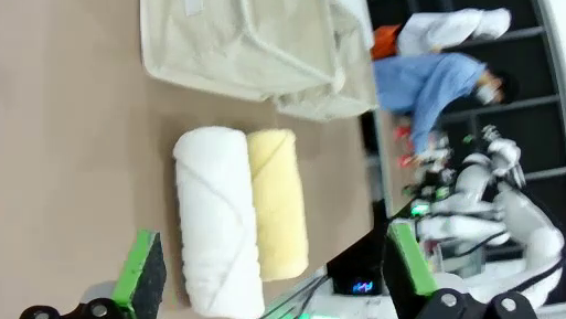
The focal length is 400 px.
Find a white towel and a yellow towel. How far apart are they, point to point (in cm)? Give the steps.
White towel: at (214, 179), depth ≈ 40.7 cm
Yellow towel: at (277, 193), depth ≈ 53.7 cm
Difference across the image ≈ 7.7 cm
Depth difference = 53.7 - 40.7 = 13.0 cm
Straight-line distance = sqrt(difference across the image^2 + depth difference^2) = sqrt(7.7^2 + 13.0^2) = 15.1 cm
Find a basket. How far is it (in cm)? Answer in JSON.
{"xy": [238, 25], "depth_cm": 37.9}
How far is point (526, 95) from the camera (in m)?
3.402
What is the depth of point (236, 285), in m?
0.396
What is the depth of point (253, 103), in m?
0.631
